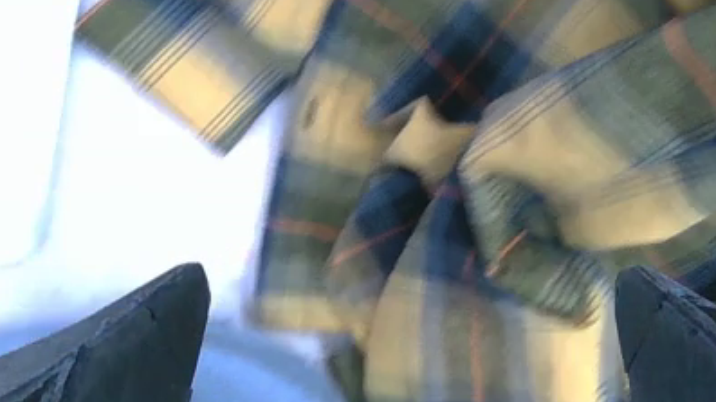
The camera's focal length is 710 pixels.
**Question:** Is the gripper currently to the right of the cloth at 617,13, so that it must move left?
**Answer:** No.

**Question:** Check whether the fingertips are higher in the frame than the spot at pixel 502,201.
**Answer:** No.

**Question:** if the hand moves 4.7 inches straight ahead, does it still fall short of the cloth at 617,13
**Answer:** Yes.

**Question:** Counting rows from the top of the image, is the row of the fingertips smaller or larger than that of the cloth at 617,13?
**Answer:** Larger.

